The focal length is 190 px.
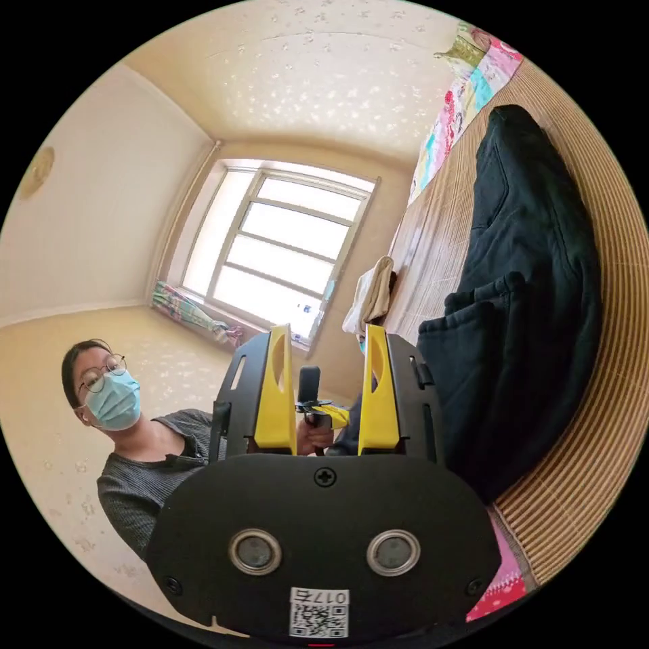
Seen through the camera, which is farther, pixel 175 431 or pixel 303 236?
pixel 303 236

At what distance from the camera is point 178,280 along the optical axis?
2269 mm

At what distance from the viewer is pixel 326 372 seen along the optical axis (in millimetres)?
2052

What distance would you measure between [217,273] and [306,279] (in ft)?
3.94

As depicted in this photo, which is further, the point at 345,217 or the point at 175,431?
the point at 345,217

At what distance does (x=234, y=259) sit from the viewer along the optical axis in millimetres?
2169

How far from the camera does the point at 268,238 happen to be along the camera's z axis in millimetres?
2078

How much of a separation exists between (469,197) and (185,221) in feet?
9.65

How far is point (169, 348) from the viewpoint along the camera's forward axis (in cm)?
151.5

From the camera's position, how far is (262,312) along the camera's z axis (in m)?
2.20

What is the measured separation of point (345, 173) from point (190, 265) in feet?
7.75

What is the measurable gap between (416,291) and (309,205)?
196.8 centimetres

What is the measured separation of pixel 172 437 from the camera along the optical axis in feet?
1.17

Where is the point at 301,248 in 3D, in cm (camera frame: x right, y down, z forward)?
(-26.2, -85.4, 203.9)

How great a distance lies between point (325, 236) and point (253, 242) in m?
0.87

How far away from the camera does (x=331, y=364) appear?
203.2 centimetres

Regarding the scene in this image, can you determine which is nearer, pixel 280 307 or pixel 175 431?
pixel 175 431

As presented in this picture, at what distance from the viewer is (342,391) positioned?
2.06m

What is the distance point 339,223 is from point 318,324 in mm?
1142

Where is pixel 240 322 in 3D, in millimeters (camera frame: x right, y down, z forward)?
(-950, -25, 2026)

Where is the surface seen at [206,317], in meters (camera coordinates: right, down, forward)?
(-1.356, -0.093, 1.946)
